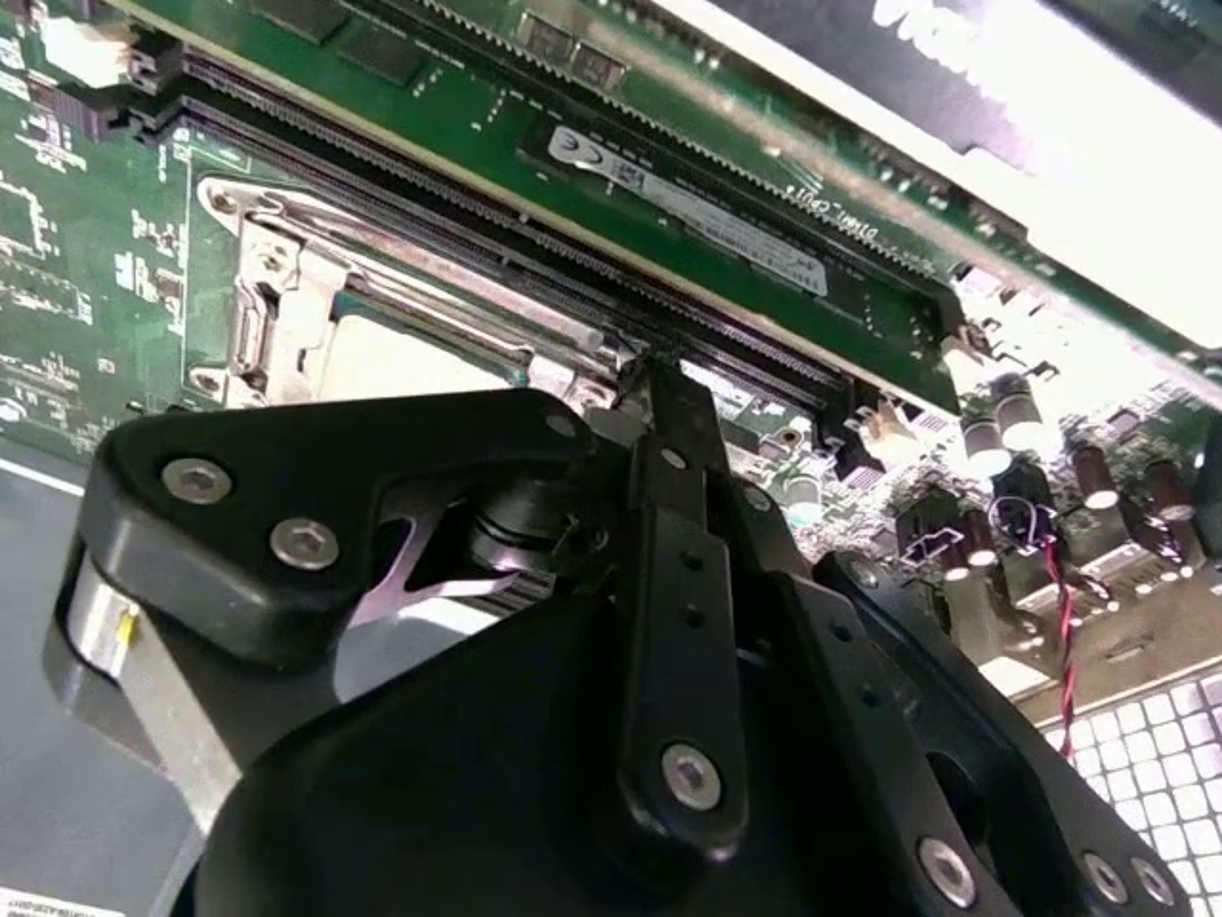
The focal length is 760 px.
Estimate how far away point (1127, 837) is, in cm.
8.8
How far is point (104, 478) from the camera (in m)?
0.071
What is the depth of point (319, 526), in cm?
7.7
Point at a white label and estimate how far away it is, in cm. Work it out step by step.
Location: (569, 148)
Opposite edges: (552, 138), (825, 281)
Span in pixels = sqrt((825 - 552)^2 + (281 - 138)^2) = 308 px
Real span ≈ 4.8 cm
Distance = focal length * real span / span in pixels = 760 * 4.8 / 308 = 11.8 cm
